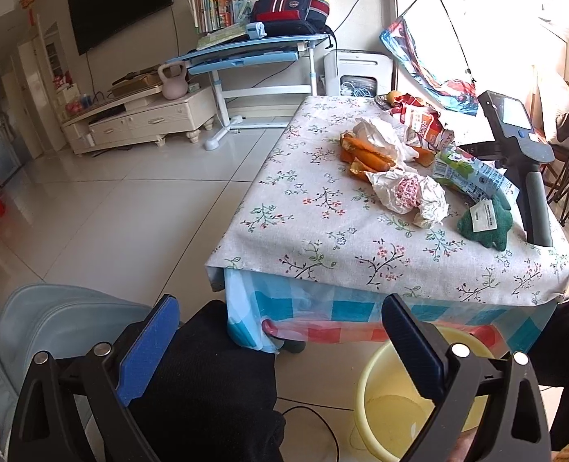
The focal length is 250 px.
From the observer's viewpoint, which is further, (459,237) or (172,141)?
(172,141)

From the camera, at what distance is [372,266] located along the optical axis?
0.797 feet

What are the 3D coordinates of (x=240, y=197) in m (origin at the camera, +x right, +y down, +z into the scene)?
(-0.186, -0.142, 1.044)

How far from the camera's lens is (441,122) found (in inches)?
12.27

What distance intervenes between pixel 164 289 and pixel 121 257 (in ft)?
1.007

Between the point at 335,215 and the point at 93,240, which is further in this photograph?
the point at 93,240

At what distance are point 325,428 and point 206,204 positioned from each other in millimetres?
920

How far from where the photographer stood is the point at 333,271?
0.258 metres

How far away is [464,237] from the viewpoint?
235mm

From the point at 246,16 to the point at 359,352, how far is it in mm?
1630

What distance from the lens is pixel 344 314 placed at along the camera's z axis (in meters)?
0.337

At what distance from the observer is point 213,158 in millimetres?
1307

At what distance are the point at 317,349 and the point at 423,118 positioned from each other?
21.46 inches

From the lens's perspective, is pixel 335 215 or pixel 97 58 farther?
pixel 97 58

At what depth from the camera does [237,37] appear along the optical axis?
0.932 meters

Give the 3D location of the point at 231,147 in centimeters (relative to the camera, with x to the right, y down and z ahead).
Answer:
(-30.1, -48.0, 137.6)

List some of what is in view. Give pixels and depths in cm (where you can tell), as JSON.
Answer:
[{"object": "yellow bin", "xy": [394, 410]}, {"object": "flowered tablecloth", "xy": [309, 221], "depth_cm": 27.6}, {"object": "green carton", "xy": [469, 172], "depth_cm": 24.5}, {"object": "green plush toy", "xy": [486, 226], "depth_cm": 21.1}, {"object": "light blue chair", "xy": [47, 327]}]

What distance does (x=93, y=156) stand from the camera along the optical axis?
1.743m
